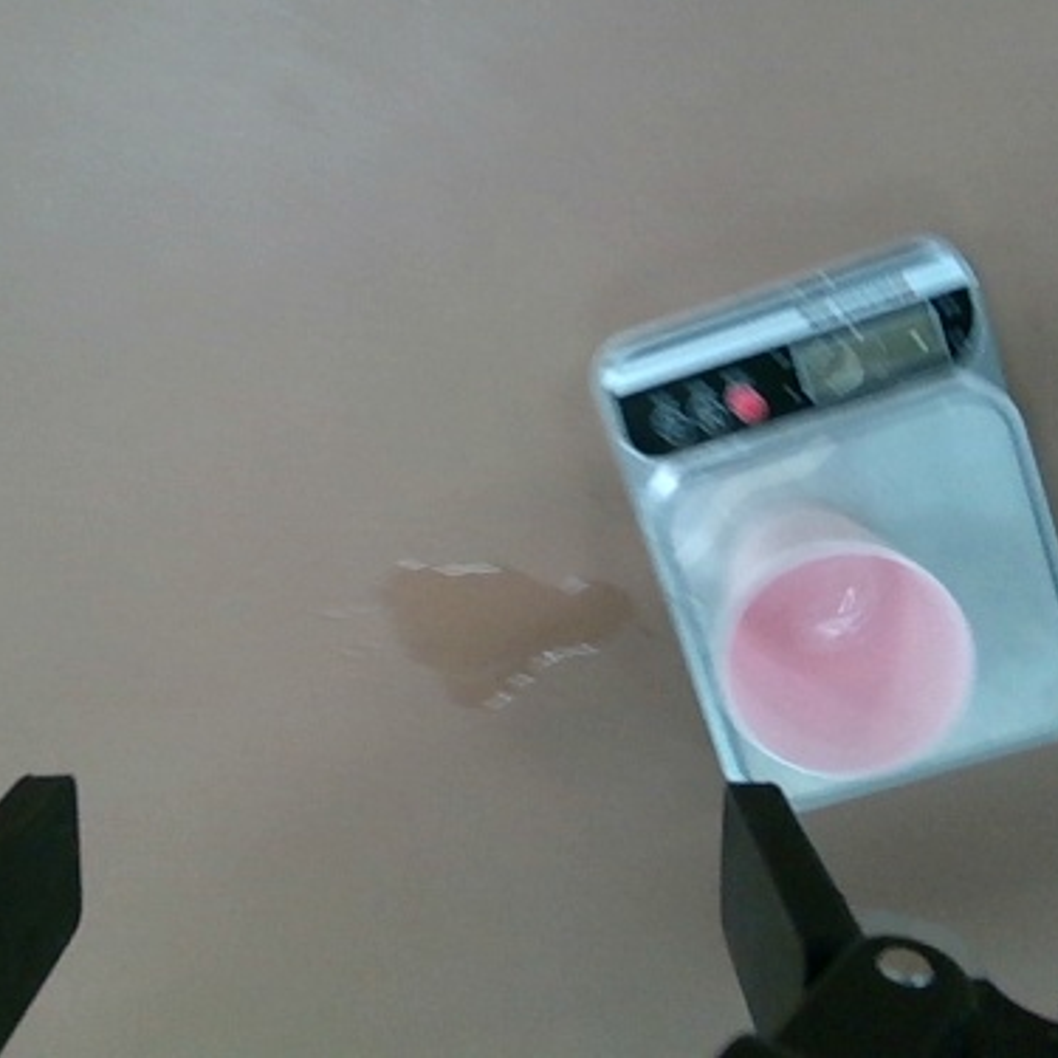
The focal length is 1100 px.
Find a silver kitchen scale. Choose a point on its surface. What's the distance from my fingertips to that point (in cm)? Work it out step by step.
Where the fingertips would meet: pixel (405, 806), depth: about 16.4 cm
Silver kitchen scale: pixel (819, 438), depth: about 41.2 cm
Forward = object depth - fingertip depth = 41.2 - 16.4 = 24.8 cm
Right of the fingertips: about 14.1 cm
Down from the fingertips: about -4.5 cm
Distance = sqrt(forward^2 + right^2 + down^2) = sqrt(24.8^2 + 14.1^2 + (-4.5)^2) = 28.9 cm
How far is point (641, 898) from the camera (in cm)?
48.3
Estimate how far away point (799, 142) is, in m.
0.419
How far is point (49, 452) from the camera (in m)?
0.465
